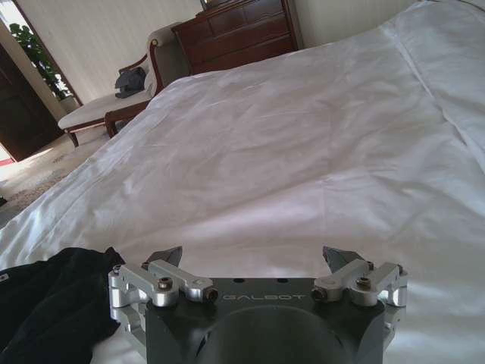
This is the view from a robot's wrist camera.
### What's the actual width across the black fabric seen at (130,83)?
0.4 metres

### distance from camera to the black fabric seen at (130,83)?
3.4 metres

